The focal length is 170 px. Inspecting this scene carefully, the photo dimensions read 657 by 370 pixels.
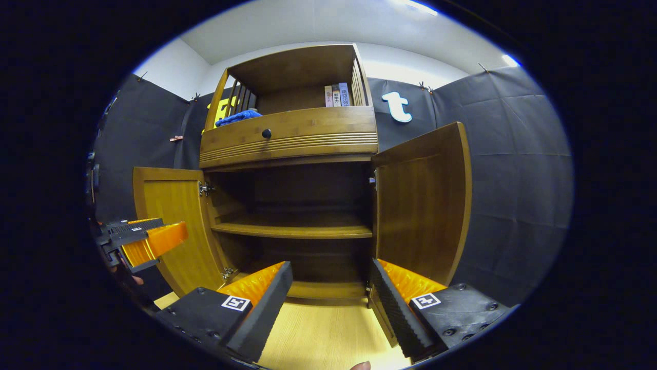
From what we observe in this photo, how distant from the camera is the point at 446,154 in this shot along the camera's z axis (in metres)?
0.135

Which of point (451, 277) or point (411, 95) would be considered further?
point (411, 95)

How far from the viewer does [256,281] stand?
0.100 m

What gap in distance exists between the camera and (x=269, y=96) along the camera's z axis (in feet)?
2.513

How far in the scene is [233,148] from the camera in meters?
0.401

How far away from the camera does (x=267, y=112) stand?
2.542 ft

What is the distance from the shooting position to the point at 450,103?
77.4 centimetres

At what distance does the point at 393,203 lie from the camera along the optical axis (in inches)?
11.47

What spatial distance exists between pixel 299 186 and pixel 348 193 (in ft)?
0.802

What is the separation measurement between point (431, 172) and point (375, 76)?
4.029 feet

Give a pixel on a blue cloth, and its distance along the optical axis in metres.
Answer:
(236, 117), 0.440 metres

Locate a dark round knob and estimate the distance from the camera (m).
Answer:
[266,133], 0.378 m

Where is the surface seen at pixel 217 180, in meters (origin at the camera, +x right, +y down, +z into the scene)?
(-0.419, -0.035, 0.515)

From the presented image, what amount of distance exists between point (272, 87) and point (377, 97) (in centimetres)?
67.8

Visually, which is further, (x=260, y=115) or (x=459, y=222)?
(x=260, y=115)

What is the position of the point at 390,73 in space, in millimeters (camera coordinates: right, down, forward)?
(479, -1034, 929)

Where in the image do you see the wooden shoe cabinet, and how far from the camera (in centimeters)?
[289, 139], 39.1 centimeters

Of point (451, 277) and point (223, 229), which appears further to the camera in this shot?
point (223, 229)

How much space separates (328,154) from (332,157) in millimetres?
13

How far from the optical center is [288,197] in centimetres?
80.9
